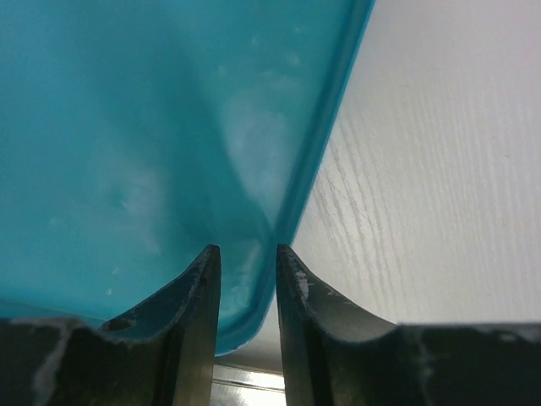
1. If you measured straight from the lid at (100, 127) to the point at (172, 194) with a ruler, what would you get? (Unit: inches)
1.5 in.
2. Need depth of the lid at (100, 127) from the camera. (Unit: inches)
5.3 in.
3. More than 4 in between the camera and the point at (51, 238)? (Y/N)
Y.
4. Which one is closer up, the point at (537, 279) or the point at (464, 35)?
The point at (464, 35).
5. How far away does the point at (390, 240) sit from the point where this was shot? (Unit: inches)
6.6 in.
